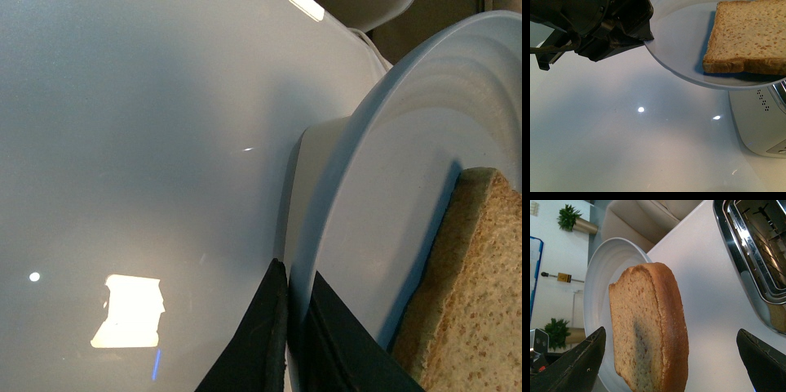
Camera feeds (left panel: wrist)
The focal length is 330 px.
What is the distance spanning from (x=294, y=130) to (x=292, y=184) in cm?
7.9

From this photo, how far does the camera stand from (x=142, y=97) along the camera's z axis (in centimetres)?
35.4

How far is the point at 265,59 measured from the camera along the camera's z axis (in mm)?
449

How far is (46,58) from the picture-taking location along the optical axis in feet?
0.999

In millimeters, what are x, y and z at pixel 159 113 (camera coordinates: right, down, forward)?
(-114, -97, 365)

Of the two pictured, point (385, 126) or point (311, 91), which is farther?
point (311, 91)

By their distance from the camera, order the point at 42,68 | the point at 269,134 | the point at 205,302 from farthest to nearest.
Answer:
1. the point at 269,134
2. the point at 205,302
3. the point at 42,68

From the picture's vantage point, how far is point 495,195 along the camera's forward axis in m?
0.146

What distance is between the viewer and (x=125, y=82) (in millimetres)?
345

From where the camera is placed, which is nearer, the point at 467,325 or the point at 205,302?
the point at 467,325

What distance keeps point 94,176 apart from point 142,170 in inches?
1.88

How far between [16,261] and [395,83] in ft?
1.081

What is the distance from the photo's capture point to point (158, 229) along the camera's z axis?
35.7 cm

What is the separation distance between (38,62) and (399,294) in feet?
1.162

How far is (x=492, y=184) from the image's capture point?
147mm

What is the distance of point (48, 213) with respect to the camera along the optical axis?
0.298 meters

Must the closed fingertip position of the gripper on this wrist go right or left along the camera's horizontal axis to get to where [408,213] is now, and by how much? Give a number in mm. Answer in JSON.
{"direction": "right", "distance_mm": 52}

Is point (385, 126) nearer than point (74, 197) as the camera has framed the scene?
Yes

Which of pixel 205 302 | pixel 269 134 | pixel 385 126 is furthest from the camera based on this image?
pixel 269 134

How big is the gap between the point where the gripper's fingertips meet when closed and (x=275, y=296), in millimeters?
23

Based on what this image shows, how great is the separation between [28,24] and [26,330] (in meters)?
0.277

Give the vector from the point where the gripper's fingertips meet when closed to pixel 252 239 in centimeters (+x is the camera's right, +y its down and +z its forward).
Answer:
(-2.0, 2.9, 32.2)

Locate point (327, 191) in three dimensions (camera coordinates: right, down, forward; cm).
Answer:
(1.7, -0.2, 8.1)

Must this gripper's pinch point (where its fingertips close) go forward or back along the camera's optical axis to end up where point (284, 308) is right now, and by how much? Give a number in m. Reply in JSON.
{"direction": "back", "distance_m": 0.024}

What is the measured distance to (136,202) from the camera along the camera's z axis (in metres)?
0.345

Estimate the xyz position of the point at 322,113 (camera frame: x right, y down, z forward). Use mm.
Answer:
(95, -134, 499)

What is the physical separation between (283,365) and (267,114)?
1.344 ft
